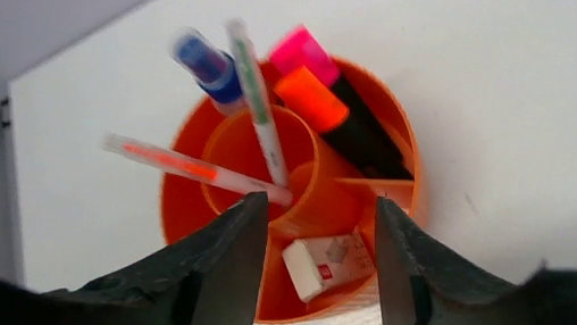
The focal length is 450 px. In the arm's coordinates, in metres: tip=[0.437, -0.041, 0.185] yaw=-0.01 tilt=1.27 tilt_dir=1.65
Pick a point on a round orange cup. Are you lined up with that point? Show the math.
Round orange cup: pixel (395, 167)
Going straight down, the gripper lands at: (400, 271)
Gap right in the image ≈ 0.008 m
Gap up in the image ≈ 0.054 m
Image right, in the arm's axes = (cos(yaw), sin(yaw)) = (cos(-0.01), sin(-0.01)) = (1.000, -0.010)
Image up, in the arm's axes = (-sin(yaw), cos(yaw)) = (0.010, 1.000)
Move = gap right · image right + gap up · image up = 0.008 · (1.000, -0.010) + 0.054 · (0.010, 1.000) = (0.009, 0.054) m
Goal = tip + move = (0.437, -0.041) + (0.009, 0.054) = (0.446, 0.013) m
Distance to move = √(0.009² + 0.054²) = 0.055 m
Lined up (within 0.02 m)? 0.055 ≥ 0.02, so no
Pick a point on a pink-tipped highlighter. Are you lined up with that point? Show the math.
Pink-tipped highlighter: pixel (301, 52)
Going straight down, the gripper lands at: (400, 271)
Gap right in the image ≈ -0.029 m
Gap up in the image ≈ 0.100 m
Image right, in the arm's axes = (cos(yaw), sin(yaw)) = (cos(-0.01), sin(-0.01)) = (1.000, -0.010)
Image up, in the arm's axes = (-sin(yaw), cos(yaw)) = (0.010, 1.000)
Move = gap right · image right + gap up · image up = -0.029 · (1.000, -0.010) + 0.100 · (0.010, 1.000) = (-0.028, 0.100) m
Goal = tip + move = (0.437, -0.041) + (-0.028, 0.100) = (0.409, 0.059) m
Distance to move = √((-0.028)² + 0.100²) = 0.104 m
Lined up (within 0.02 m)? 0.104 ≥ 0.02, so no
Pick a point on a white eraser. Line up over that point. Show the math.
White eraser: pixel (326, 265)
Going straight down, the gripper lands at: (400, 271)
Gap right in the image ≈ -0.028 m
Gap up in the image ≈ -0.005 m
Image right, in the arm's axes = (cos(yaw), sin(yaw)) = (cos(-0.01), sin(-0.01)) = (1.000, -0.010)
Image up, in the arm's axes = (-sin(yaw), cos(yaw)) = (0.010, 1.000)
Move = gap right · image right + gap up · image up = -0.028 · (1.000, -0.010) + (-0.005) · (0.010, 1.000) = (-0.028, -0.005) m
Goal = tip + move = (0.437, -0.041) + (-0.028, -0.005) = (0.409, -0.046) m
Distance to move = √((-0.028)² + (-0.005)²) = 0.028 m
Lined up to begin with (within 0.02 m)? 0.028 ≥ 0.02, so no
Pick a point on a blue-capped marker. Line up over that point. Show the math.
Blue-capped marker: pixel (206, 64)
Going straight down, the gripper lands at: (400, 271)
Gap right in the image ≈ -0.060 m
Gap up in the image ≈ 0.074 m
Image right, in the arm's axes = (cos(yaw), sin(yaw)) = (cos(-0.01), sin(-0.01)) = (1.000, -0.010)
Image up, in the arm's axes = (-sin(yaw), cos(yaw)) = (0.010, 1.000)
Move = gap right · image right + gap up · image up = -0.060 · (1.000, -0.010) + 0.074 · (0.010, 1.000) = (-0.059, 0.075) m
Goal = tip + move = (0.437, -0.041) + (-0.059, 0.075) = (0.378, 0.034) m
Distance to move = √((-0.059)² + 0.075²) = 0.095 m
Lined up to begin with (within 0.02 m)? 0.095 ≥ 0.02, so no
